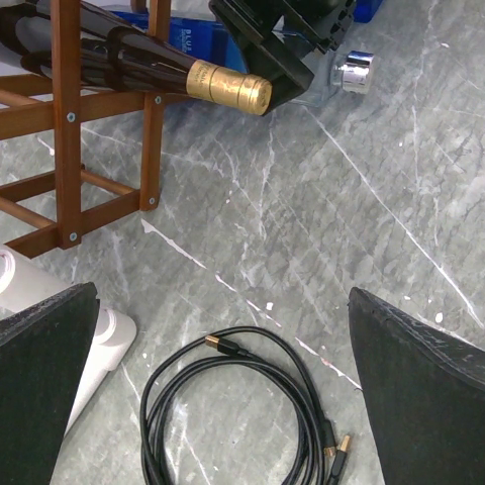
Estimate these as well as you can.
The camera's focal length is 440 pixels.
Determine the 3D coordinates of the bottle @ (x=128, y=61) in the camera frame, defined as x forward, y left, z up, and express them in cm.

(35.9, 9.1, 15.2)

